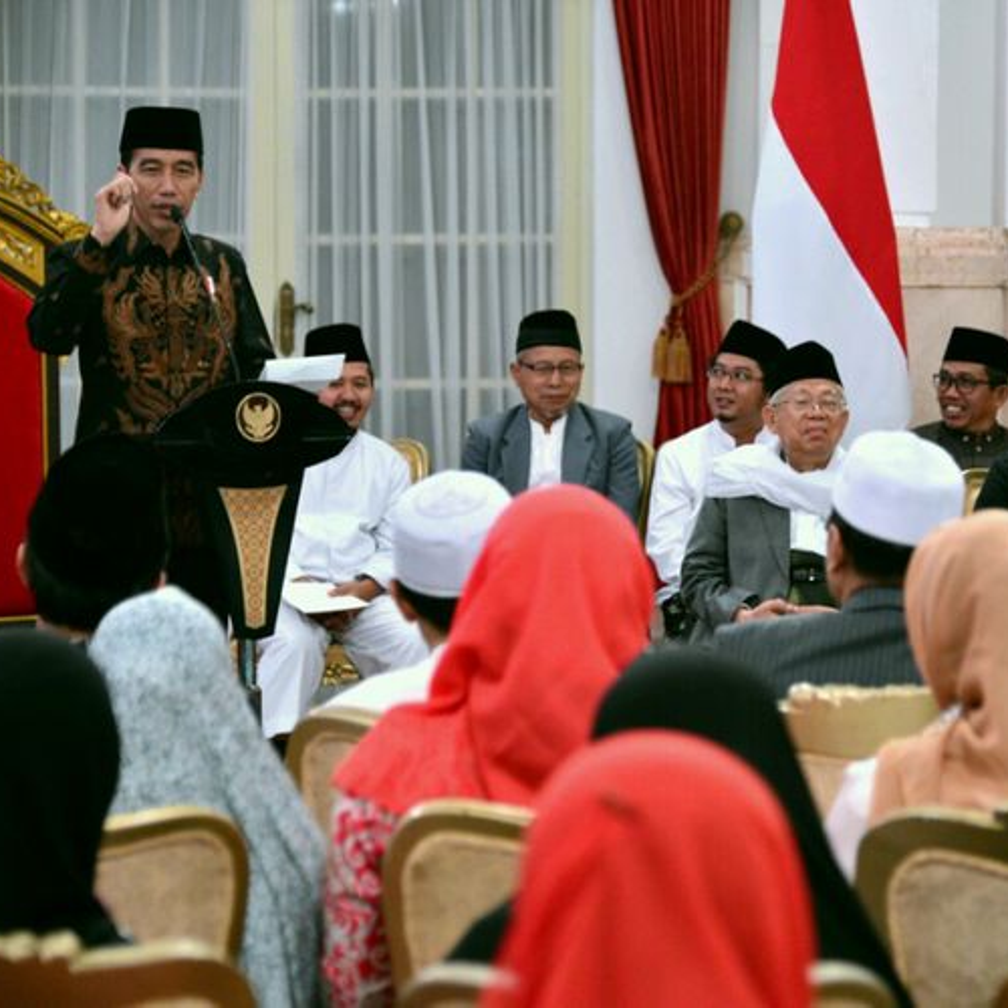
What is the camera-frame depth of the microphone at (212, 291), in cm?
860.3
